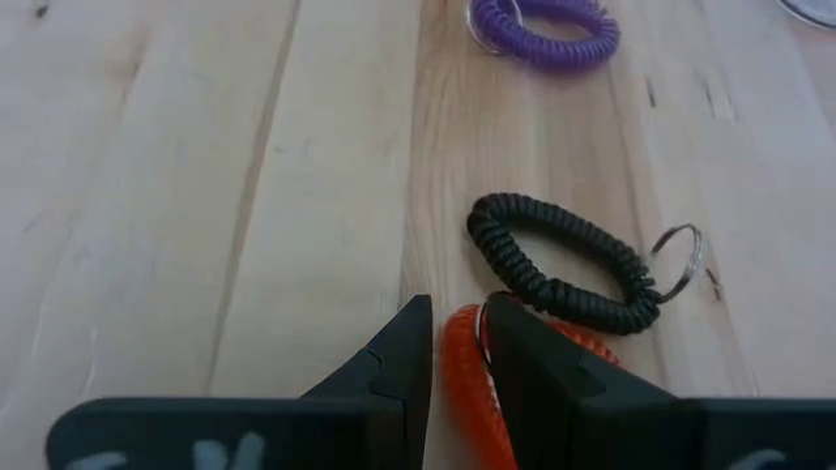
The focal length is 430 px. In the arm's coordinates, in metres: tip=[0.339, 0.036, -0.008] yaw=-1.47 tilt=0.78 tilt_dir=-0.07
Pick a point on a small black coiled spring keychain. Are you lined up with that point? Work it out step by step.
Small black coiled spring keychain: at (503, 209)
Spot straight below the gripper: (460, 314)
Gap right in the picture ≈ 0.013 m
Gap up in the picture ≈ 0.031 m
Picture right, in the arm's axes = (cos(yaw), sin(yaw)) = (cos(-1.47), sin(-1.47)) = (0.101, -0.995)
Picture up, in the arm's axes = (-sin(yaw), cos(yaw)) = (0.995, 0.101)
Move = gap right * picture right + gap up * picture up = 0.013 * (0.101, -0.995) + 0.031 * (0.995, 0.101) = (0.032, -0.010) m
Goal = tip + move = (0.339, 0.036) + (0.032, -0.010) = (0.371, 0.026) m
Distance to move = sqrt(0.032^2 + (-0.010)^2) = 0.034 m
Lined up (within 0.02 m)? 0.034 >= 0.02, so no
